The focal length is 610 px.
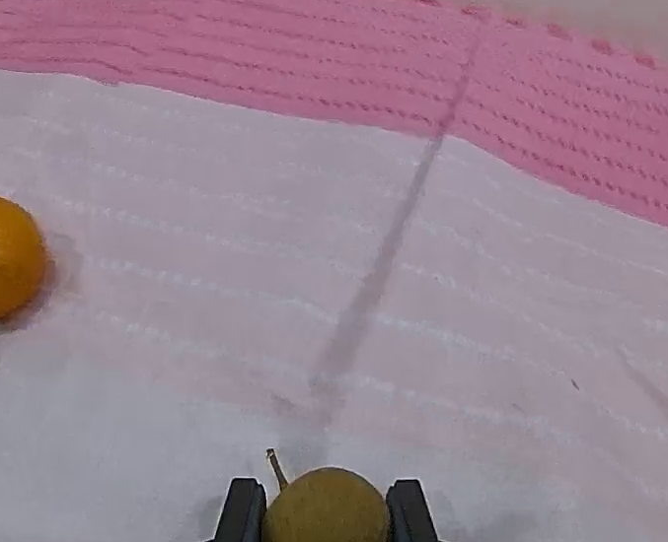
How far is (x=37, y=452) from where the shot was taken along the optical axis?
138 mm

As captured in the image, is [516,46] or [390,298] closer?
[390,298]

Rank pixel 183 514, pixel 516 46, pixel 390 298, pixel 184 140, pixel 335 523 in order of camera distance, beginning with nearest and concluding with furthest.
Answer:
pixel 335 523 < pixel 183 514 < pixel 390 298 < pixel 184 140 < pixel 516 46

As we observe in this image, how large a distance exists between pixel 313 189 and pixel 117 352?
8.8cm

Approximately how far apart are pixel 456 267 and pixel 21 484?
13.9 centimetres

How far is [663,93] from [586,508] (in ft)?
0.789

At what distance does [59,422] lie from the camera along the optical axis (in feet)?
0.473

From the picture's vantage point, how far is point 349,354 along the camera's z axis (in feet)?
0.534

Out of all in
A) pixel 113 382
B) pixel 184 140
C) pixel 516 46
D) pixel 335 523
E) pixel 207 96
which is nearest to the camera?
pixel 335 523

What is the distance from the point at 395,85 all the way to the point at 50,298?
171 mm

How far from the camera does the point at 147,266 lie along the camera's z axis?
183mm

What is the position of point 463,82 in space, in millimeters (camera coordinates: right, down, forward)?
(59, -88, 267)

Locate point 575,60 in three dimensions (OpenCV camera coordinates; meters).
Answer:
(0.127, -0.114, 0.292)

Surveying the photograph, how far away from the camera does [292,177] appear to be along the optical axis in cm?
21.5

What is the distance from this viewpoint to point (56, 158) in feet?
0.727

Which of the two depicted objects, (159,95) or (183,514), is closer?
(183,514)

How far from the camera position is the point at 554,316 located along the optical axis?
17.7 cm

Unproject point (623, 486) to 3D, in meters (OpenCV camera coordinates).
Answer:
(0.076, 0.054, 0.139)

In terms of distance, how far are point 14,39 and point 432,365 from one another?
29.8 cm

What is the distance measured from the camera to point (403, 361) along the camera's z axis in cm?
16.2

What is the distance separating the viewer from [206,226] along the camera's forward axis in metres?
0.196

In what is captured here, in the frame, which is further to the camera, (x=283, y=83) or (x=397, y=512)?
(x=283, y=83)

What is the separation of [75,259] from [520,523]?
0.499 feet
